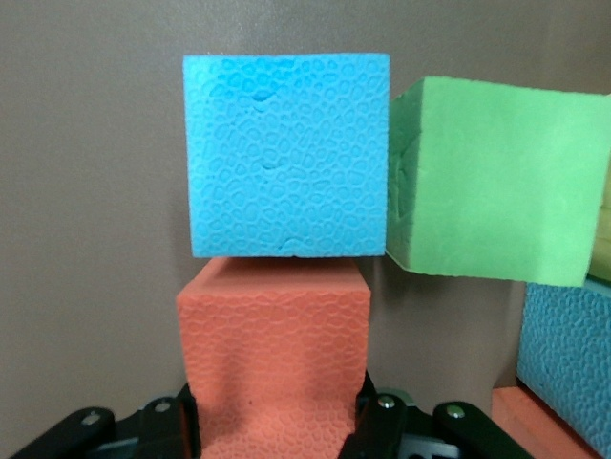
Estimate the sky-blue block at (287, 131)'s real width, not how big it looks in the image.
Around 2 in
